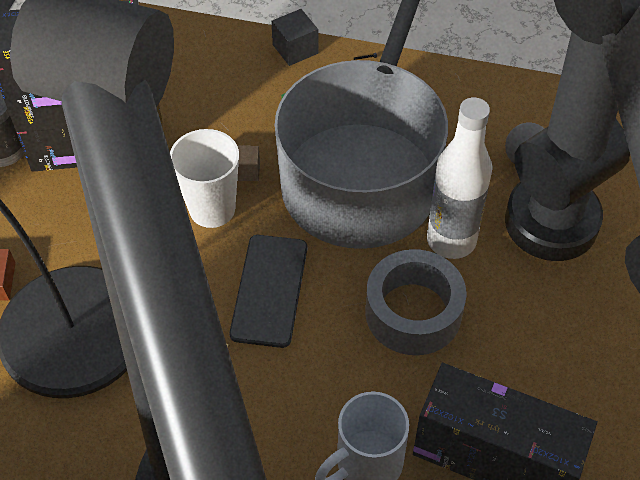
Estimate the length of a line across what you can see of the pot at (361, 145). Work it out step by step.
Actual size ≈ 22.8 cm
Edge pixels: (342, 62), (385, 244)
Size in pixels = √((385 - 342)² + (244 - 62)²) = 187 px
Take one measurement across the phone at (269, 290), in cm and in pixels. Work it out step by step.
Actual size ≈ 7.0 cm
Edge pixels: (239, 285), (298, 296)
Size in pixels = √((298 - 239)² + (296 - 285)²) = 60 px
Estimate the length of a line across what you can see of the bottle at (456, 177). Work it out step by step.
Actual size ≈ 5.8 cm
Edge pixels: (436, 174), (489, 182)
Size in pixels = √((489 - 436)² + (182 - 174)²) = 54 px
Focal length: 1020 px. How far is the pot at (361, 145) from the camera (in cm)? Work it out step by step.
Distance = focal length × actual size / size in pixels = 1020 × 22.8 / 187 = 124.4 cm
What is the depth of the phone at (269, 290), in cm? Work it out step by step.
Distance = focal length × actual size / size in pixels = 1020 × 7.0 / 60 = 119.0 cm
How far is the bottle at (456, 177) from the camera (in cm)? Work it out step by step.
Distance = focal length × actual size / size in pixels = 1020 × 5.8 / 54 = 109.6 cm
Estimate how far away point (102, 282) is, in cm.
117.4
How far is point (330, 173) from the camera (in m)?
1.280
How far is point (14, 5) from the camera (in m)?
2.671
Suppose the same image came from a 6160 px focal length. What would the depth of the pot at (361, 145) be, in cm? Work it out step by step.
Distance = focal length × actual size / size in pixels = 6160 × 22.8 / 187 = 751.1 cm
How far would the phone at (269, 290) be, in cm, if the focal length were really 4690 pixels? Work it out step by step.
Distance = focal length × actual size / size in pixels = 4690 × 7.0 / 60 = 547.2 cm
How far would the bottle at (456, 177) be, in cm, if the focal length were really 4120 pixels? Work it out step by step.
Distance = focal length × actual size / size in pixels = 4120 × 5.8 / 54 = 442.5 cm
